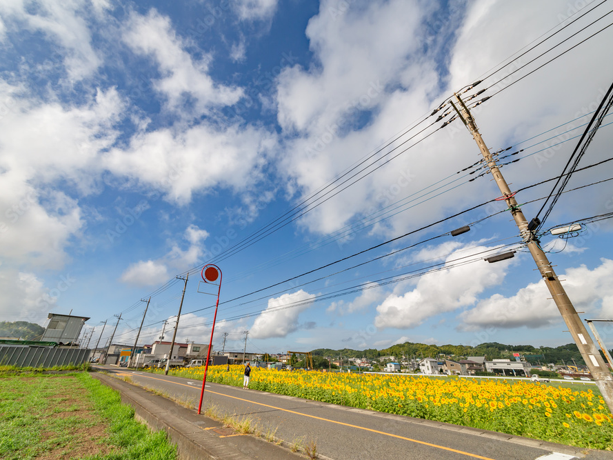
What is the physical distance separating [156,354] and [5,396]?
68.8 meters

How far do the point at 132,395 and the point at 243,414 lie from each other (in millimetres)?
5318

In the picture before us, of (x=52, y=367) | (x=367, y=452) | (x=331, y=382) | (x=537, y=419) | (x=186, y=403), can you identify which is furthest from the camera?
(x=52, y=367)

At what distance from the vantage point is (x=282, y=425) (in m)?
7.26

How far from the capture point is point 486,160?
897 centimetres

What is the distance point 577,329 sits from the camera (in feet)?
21.3

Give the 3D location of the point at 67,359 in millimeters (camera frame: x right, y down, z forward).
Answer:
(-27929, 15120, 27281)

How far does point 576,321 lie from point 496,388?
15.3 feet

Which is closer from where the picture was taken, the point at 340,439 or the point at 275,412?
the point at 340,439

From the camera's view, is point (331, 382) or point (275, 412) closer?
point (275, 412)

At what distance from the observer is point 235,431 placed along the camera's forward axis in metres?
5.72

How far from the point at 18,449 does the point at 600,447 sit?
12.4 m

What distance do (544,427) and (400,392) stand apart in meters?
4.81

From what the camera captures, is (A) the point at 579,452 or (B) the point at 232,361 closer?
(A) the point at 579,452

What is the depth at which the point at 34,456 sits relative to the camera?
462 centimetres

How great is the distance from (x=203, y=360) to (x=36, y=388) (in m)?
39.9

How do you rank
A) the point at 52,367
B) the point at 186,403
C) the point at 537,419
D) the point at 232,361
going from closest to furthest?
the point at 537,419 → the point at 186,403 → the point at 52,367 → the point at 232,361

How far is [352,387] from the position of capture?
13.1 metres

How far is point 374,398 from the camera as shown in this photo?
10500 mm

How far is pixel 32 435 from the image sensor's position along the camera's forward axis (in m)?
5.64

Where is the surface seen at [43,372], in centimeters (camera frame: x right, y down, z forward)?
(-2664, 1439, 2360)

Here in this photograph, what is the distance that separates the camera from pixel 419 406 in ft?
29.5

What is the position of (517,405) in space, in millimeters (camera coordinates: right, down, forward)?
(6367, 5366, 7743)
